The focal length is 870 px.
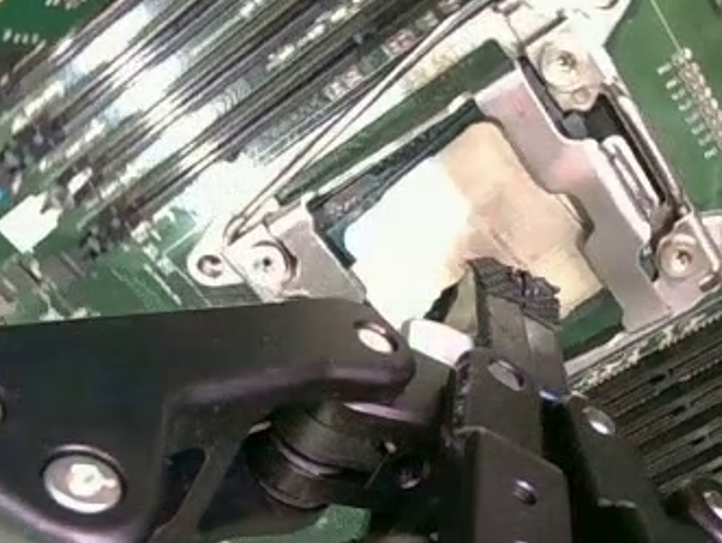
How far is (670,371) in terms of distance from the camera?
18.6 cm

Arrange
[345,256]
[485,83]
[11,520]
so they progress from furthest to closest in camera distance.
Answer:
[345,256], [485,83], [11,520]

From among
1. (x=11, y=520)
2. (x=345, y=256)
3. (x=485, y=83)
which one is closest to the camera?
(x=11, y=520)

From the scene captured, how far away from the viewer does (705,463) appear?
0.640ft

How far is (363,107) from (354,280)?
34 millimetres

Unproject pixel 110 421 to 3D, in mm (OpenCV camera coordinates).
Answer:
(-22, 13, 77)

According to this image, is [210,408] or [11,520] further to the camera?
[210,408]

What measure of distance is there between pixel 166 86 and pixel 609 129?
8.4 cm

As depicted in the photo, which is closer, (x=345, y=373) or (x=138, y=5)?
(x=345, y=373)

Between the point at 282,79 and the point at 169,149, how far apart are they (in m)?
0.03

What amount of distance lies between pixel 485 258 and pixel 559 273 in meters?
0.02

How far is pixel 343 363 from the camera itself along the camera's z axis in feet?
0.35

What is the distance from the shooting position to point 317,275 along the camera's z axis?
0.586ft

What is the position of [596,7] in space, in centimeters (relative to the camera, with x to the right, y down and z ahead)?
(4.2, -4.7, 15.7)

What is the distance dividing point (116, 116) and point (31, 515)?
0.12 m

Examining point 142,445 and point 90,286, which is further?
point 90,286

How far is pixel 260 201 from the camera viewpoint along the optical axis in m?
0.18

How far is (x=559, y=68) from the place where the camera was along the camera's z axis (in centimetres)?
15.9

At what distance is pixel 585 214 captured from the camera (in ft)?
0.54

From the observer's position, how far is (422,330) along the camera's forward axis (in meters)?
0.13

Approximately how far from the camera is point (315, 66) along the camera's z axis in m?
0.17

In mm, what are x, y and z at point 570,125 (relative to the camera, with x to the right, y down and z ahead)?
(40, -28, 165)

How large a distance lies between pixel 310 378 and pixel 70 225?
0.09m
